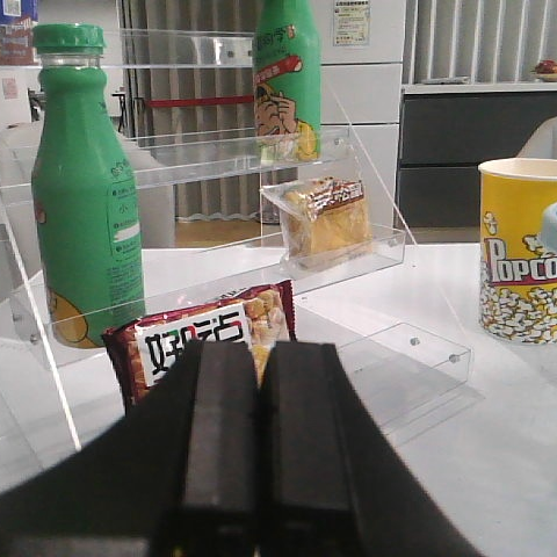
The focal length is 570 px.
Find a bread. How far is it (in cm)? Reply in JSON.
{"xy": [324, 217], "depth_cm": 49.6}
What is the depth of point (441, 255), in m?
0.88
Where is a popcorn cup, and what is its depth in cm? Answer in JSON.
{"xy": [528, 251], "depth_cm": 55.6}
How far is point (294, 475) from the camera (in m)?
0.07
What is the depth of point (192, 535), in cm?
7.0
